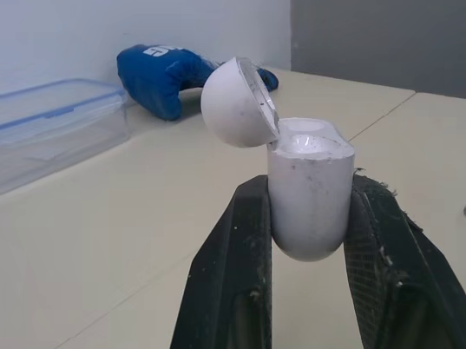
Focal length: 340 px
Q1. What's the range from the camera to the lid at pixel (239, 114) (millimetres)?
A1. Around 71mm.

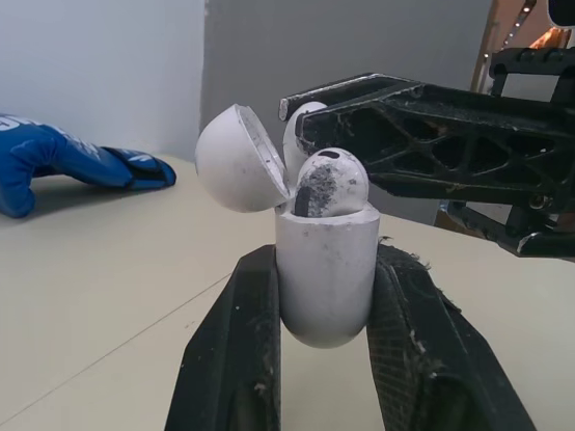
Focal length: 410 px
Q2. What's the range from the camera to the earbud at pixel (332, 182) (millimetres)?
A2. Around 73mm.

